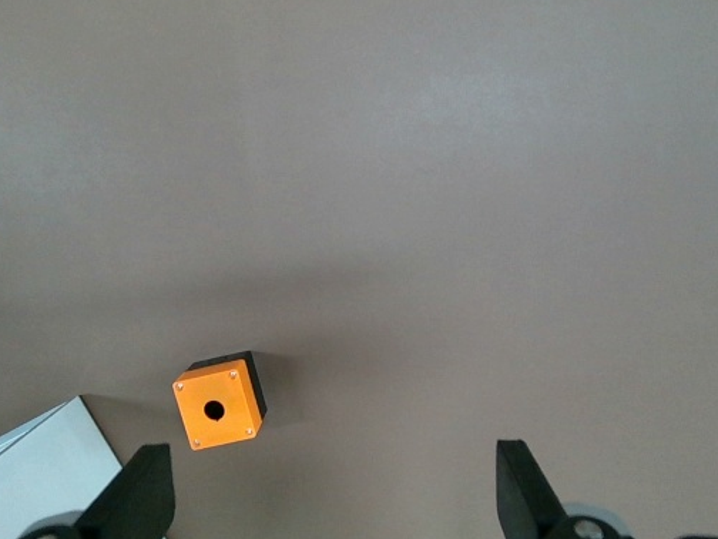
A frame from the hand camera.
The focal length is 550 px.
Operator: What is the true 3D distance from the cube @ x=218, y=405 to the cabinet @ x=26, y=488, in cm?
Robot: 18.5 cm
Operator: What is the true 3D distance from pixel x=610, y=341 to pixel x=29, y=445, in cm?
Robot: 61.8 cm
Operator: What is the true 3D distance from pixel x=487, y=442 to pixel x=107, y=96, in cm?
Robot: 58.0 cm
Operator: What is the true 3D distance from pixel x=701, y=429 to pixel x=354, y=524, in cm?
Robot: 42.4 cm
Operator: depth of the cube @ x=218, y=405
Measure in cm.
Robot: 59.8 cm
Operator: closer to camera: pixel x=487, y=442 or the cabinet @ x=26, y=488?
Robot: The cabinet @ x=26, y=488
